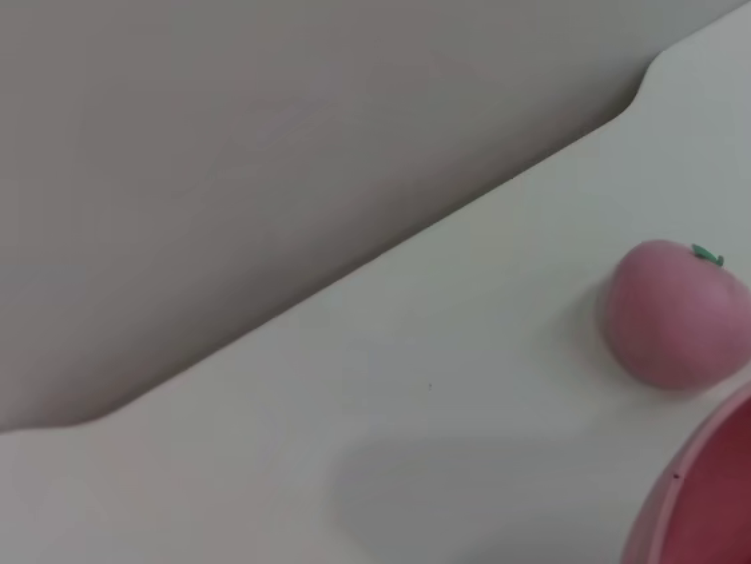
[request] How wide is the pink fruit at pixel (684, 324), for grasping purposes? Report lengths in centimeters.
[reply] 5.8
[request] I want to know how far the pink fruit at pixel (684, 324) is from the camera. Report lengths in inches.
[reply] 12.7
